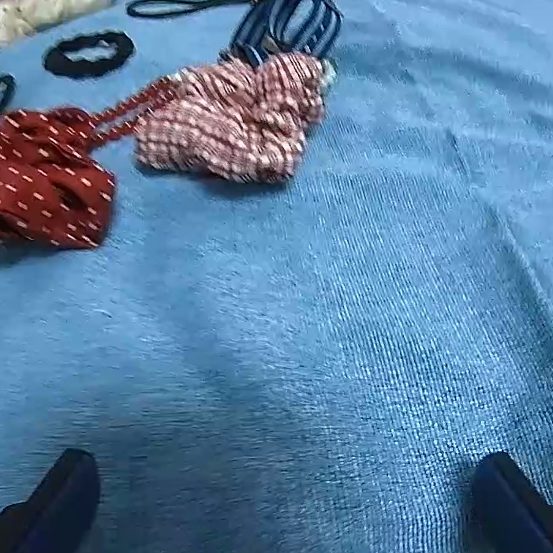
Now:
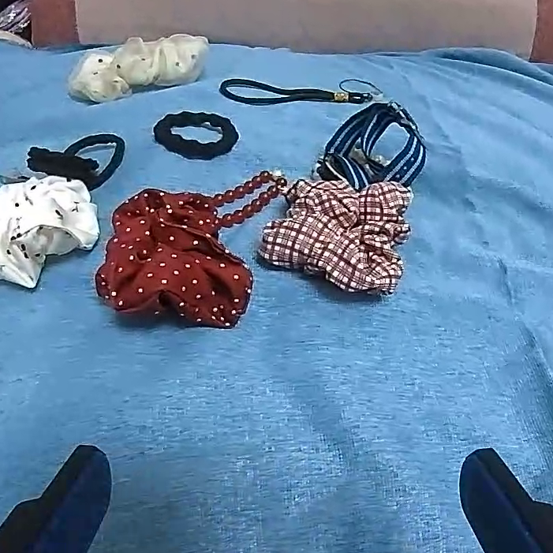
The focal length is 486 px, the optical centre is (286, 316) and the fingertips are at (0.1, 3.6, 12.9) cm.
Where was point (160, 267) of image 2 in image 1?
out of view
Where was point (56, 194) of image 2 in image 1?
out of view
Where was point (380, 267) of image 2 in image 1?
[272, 144]
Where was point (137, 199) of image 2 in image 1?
out of view
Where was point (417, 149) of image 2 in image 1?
[328, 15]
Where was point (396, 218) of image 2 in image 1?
[302, 92]
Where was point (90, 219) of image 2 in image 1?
out of view
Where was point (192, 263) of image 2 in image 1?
[36, 175]
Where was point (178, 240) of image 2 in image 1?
[25, 154]
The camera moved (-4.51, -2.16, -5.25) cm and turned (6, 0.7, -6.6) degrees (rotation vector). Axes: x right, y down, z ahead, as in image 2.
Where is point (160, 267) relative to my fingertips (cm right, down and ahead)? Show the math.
Match in image 1: out of view, so can't triangulate
Estimated depth ≈ 20.2 cm
Right of the camera ≈ -5.4 cm
Down from the camera ≈ -2.1 cm
From the fingertips = (right, down, depth) - fingertips = (-5.4, -2.1, 20.2) - (0.1, 3.6, 12.9) = (-5.5, -5.7, 7.3) cm
Between the fingers? no
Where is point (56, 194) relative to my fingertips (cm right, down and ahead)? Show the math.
Match in image 1: out of view, so can't triangulate
Estimated depth ≈ 25.0 cm
Right of the camera ≈ -13.2 cm
Down from the camera ≈ -7.0 cm
From the fingertips = (right, down, depth) - fingertips = (-13.2, -7.0, 25.0) - (0.1, 3.6, 12.9) = (-13.3, -10.6, 12.1) cm
Between the fingers? no
